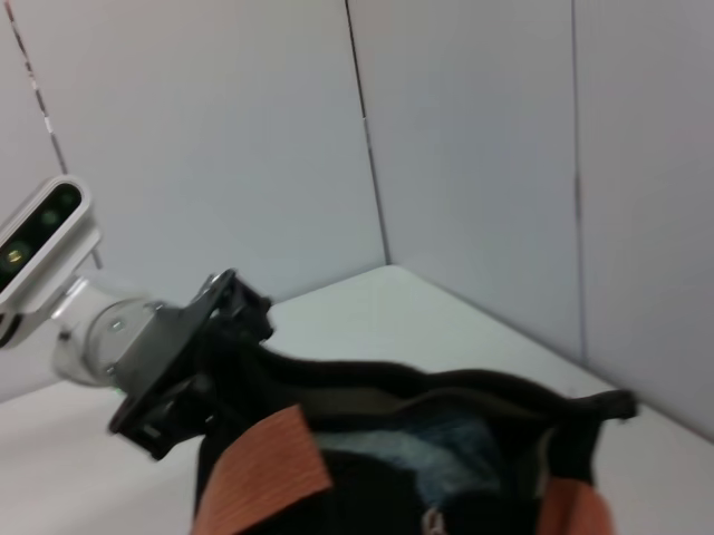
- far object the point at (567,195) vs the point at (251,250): point at (251,250)
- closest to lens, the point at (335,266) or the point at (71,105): point at (71,105)
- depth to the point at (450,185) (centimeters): 82
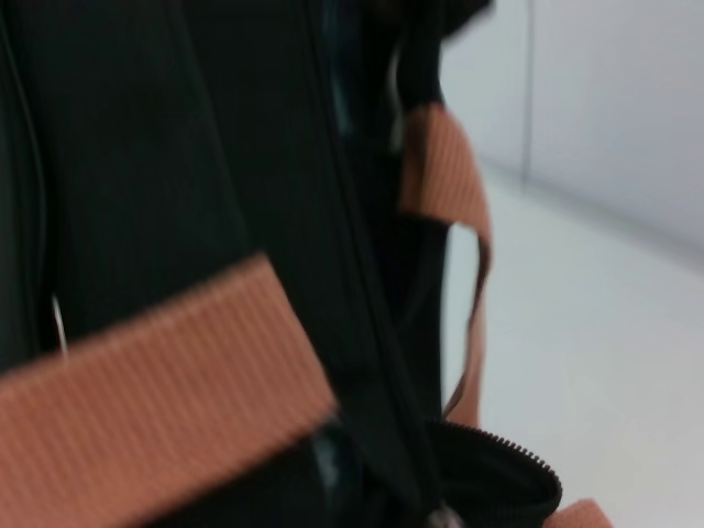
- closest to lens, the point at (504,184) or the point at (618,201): point at (618,201)
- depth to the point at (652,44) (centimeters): 47
